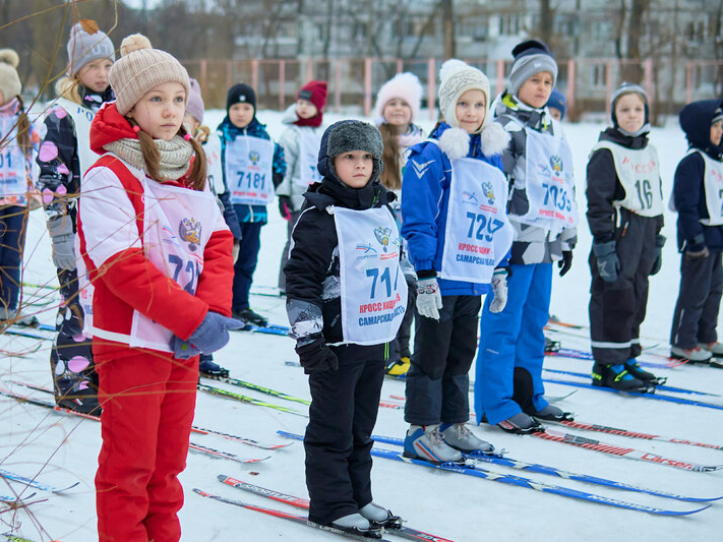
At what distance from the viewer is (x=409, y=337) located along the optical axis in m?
6.49

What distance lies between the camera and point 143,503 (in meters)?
2.86

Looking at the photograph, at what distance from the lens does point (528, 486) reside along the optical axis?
4111 millimetres

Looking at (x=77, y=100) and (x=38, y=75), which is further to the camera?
(x=38, y=75)

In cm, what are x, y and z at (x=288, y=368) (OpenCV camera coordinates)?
(-55, 73, 615)

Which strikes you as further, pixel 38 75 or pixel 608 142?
pixel 38 75

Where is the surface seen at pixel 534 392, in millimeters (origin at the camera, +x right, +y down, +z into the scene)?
(1113, 779, 5273)

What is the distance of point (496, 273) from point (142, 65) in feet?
8.20

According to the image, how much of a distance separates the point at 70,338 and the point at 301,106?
165 inches

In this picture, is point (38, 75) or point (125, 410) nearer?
point (125, 410)

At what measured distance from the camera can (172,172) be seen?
2.93 m

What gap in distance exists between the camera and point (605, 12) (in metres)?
30.1

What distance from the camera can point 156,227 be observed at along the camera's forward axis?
9.39 feet

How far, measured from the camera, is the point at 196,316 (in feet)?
9.16

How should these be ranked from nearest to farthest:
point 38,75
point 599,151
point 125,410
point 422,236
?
point 125,410
point 422,236
point 599,151
point 38,75

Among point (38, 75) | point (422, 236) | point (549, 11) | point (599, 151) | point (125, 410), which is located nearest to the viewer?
point (125, 410)

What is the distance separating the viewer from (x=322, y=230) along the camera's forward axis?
3.42 m

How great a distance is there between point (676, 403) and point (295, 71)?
2504 cm

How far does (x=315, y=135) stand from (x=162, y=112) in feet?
17.9

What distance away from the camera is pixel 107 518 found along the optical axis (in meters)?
2.80

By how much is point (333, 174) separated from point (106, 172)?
3.41 feet

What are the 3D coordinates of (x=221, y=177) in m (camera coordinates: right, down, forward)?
(-1.14, -0.76, 6.61)

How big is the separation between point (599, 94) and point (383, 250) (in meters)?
21.4
